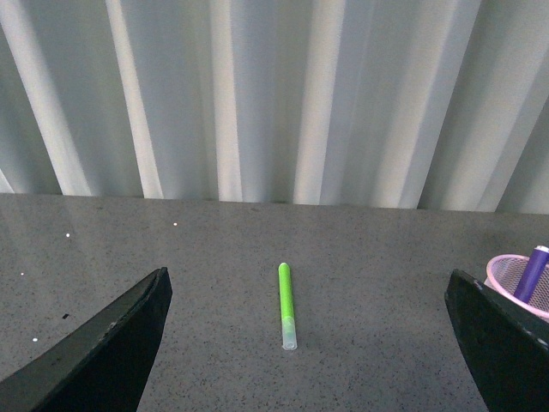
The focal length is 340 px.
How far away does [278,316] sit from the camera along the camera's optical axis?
1.408 ft

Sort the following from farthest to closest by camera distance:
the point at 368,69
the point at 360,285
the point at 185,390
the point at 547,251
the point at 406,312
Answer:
the point at 368,69 → the point at 360,285 → the point at 406,312 → the point at 547,251 → the point at 185,390

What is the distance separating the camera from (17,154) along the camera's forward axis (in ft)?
2.115

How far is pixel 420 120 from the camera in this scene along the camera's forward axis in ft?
1.857

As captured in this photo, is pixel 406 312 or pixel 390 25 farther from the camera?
pixel 390 25

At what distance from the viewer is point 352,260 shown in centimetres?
53.0

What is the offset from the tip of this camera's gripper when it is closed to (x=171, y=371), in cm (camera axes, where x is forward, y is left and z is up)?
(25.7, 11.7, -14.8)

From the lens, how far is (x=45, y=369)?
0.061m

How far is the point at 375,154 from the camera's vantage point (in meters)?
0.650

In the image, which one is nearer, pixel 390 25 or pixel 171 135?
pixel 390 25

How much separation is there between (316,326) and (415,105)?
39.2 centimetres

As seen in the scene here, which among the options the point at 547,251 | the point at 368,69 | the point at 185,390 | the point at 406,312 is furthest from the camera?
the point at 368,69

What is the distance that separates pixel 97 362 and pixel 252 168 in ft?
1.893

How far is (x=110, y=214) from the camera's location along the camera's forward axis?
61.7 cm

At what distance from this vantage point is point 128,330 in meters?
0.076

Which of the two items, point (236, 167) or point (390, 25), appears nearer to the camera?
point (390, 25)

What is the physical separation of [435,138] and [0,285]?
70.6 centimetres

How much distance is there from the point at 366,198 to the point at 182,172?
1.227 ft

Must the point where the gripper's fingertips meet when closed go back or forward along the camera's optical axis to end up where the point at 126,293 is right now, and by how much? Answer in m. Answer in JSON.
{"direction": "back", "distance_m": 0.017}

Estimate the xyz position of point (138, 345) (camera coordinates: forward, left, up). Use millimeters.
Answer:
(81, 32, -32)

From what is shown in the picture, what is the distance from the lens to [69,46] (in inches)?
21.16

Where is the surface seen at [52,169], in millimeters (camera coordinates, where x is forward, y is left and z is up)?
(671, 438, 82)

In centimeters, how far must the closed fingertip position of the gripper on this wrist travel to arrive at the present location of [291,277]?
39.6

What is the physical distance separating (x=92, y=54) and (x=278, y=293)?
48.2 centimetres

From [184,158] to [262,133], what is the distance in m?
0.161

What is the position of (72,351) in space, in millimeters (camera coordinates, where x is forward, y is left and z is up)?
(65, 39, -27)

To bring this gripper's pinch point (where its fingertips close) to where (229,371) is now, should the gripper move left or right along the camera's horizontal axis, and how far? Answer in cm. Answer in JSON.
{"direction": "left", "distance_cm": 5.6}
